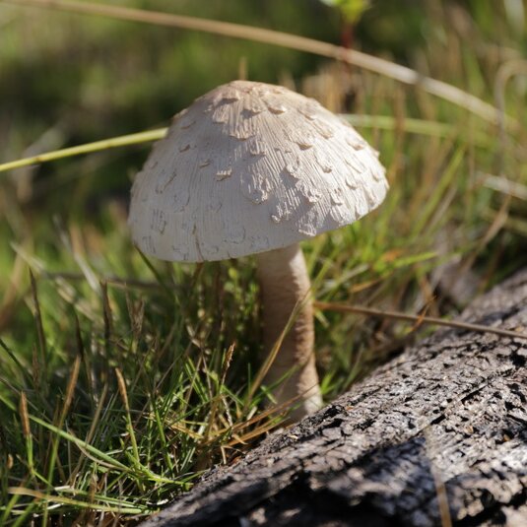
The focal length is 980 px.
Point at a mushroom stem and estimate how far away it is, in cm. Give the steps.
Location: (301, 332)
Edges: (278, 249), (301, 417)
Size in the image = sqrt((301 - 278)^2 + (417 - 249)^2) = 170 px
True size ≈ 6.3 cm
Depth = focal length * true size / size in the image = 980 * 6.3 / 170 = 36.3 cm
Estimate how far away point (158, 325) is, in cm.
37.2
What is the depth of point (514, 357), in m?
0.34
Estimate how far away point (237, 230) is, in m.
0.31
